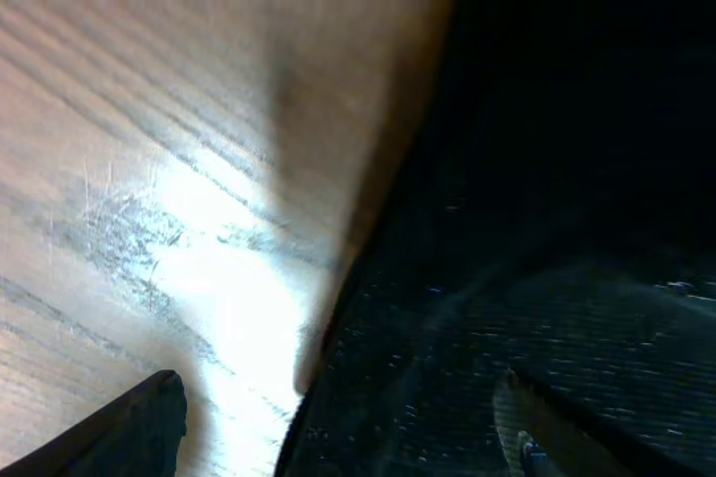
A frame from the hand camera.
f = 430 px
How far is the speckled black fabric at (560,263) displaced sideways from the gripper fingers in centimeters? No need to be exact.
=> right: 9
Does the TCP fall short of the speckled black fabric at (560,263) after 19 cm along its heading?
=> nope
